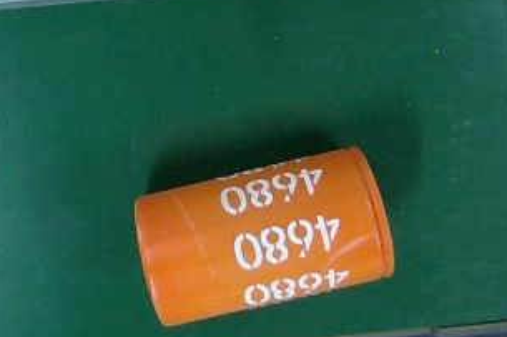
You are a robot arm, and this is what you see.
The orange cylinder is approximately 4.5 cm in width.
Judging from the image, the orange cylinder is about 8.0 cm long.
